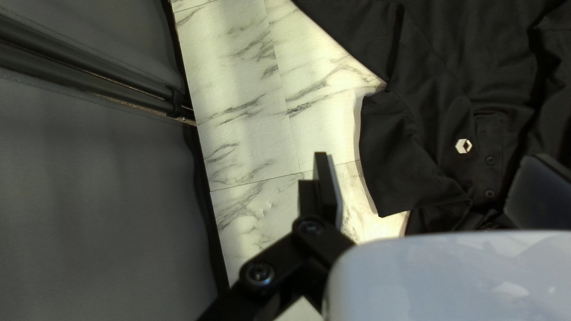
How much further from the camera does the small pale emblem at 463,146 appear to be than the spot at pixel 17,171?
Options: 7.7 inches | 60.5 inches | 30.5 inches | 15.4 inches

7.7 inches

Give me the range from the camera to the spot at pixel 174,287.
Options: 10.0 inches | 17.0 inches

17.0 inches

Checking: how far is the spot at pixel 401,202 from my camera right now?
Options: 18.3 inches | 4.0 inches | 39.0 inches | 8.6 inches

18.3 inches

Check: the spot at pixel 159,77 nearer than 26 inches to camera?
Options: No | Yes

Yes

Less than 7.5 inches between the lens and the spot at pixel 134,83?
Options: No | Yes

No

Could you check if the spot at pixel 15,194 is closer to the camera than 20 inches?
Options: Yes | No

Yes

